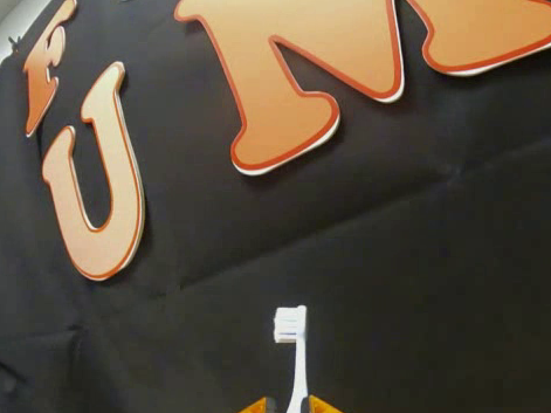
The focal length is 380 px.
closest to lens, pixel <88, 249> or the brush near <291, 327> ... the brush near <291, 327>
distance camera to pixel <460, 281> ... 25.0 cm
depth reading for pixel <524, 317> ... 22.3 cm
camera range to pixel <420, 261> ... 26.6 cm
viewer distance to pixel <117, 40> ... 48.7 cm
depth of pixel <300, 149> ... 31.8 cm
